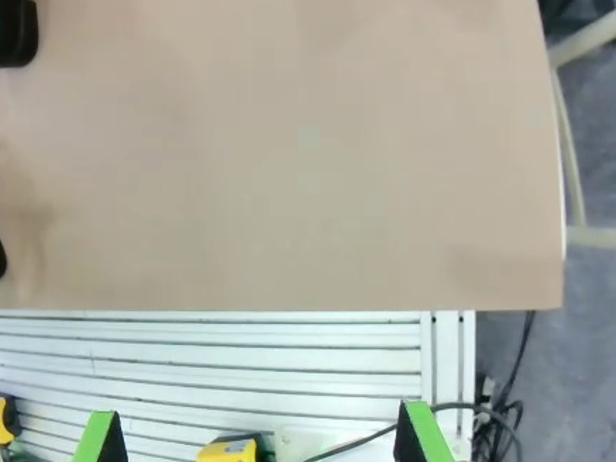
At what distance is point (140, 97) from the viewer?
18.29 inches

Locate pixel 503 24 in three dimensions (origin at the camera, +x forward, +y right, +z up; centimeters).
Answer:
(36.5, 15.8, 16.4)

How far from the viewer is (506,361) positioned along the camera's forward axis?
1.219 m

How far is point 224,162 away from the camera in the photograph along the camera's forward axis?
0.447m

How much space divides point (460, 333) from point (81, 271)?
0.418 metres

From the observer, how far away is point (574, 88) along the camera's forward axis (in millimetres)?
1100

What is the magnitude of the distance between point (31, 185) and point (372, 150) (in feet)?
1.246

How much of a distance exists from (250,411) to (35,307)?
300 mm

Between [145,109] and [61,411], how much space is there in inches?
21.87

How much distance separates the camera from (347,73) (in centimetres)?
40.6

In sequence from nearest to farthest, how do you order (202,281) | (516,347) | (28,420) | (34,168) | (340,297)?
(340,297), (202,281), (34,168), (28,420), (516,347)

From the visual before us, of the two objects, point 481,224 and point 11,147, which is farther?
point 11,147

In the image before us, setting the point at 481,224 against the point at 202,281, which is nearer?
the point at 481,224

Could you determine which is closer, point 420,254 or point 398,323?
point 420,254

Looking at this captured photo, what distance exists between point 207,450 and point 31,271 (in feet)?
1.037

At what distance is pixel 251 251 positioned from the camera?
0.450 m

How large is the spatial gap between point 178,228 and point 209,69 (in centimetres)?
15.1

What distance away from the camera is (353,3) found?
1.303ft

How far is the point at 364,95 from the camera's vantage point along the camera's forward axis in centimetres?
40.5

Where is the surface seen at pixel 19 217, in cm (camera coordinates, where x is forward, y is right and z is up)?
(53.1, -33.5, 2.1)

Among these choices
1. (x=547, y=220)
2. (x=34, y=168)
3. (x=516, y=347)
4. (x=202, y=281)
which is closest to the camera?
(x=547, y=220)

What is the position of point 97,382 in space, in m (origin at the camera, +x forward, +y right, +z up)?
(0.700, -0.314, -0.226)

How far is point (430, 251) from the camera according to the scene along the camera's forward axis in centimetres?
40.5
